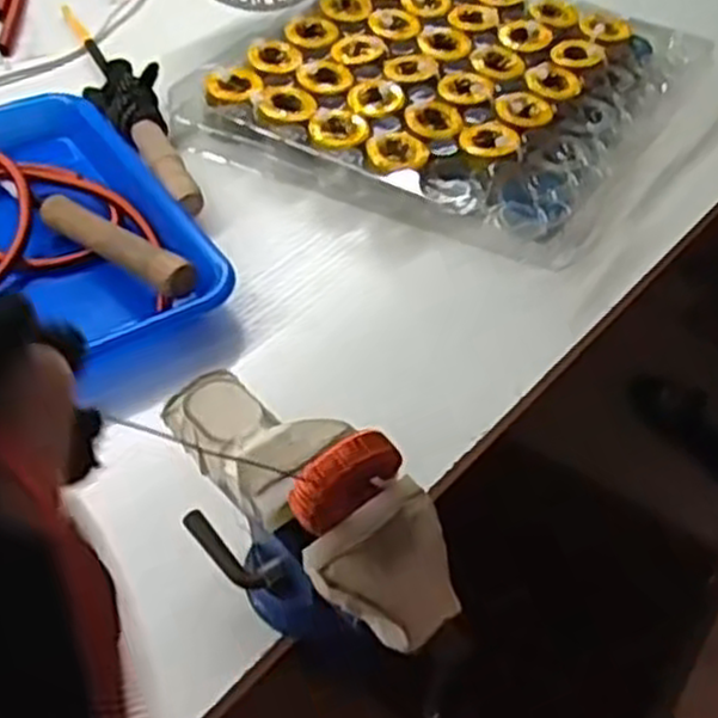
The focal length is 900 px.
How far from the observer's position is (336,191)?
62.0cm

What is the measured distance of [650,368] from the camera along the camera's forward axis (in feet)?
4.401

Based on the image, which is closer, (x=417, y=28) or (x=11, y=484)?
(x=11, y=484)

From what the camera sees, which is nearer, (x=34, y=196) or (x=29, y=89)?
(x=34, y=196)

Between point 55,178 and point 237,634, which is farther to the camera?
point 55,178

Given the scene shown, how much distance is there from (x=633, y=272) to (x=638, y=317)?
83.4 cm

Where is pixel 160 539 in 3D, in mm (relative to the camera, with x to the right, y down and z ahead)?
(-86, 79, 395)

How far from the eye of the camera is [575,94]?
64.2 cm

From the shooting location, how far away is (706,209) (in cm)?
59.6

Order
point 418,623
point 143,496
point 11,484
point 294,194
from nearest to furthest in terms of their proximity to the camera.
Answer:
point 11,484 → point 418,623 → point 143,496 → point 294,194

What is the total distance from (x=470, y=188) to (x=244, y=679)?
13.20 inches

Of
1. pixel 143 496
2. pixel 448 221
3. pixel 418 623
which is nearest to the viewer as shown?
pixel 418 623

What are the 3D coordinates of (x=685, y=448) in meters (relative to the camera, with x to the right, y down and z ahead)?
(0.487, 0.134, 1.317)

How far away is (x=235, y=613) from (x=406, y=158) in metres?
0.323

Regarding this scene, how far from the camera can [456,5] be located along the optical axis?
28.30 inches

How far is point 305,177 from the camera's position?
63.0 cm

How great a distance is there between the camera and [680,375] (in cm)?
135.1

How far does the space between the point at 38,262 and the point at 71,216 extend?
0.034 meters

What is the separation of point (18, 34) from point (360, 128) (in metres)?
0.327

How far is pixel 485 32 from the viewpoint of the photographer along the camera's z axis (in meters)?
0.695

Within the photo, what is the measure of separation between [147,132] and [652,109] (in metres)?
0.362

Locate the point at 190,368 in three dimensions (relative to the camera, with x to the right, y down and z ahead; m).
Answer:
(-0.103, 0.006, 0.558)

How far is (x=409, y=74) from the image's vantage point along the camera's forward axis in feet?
2.133
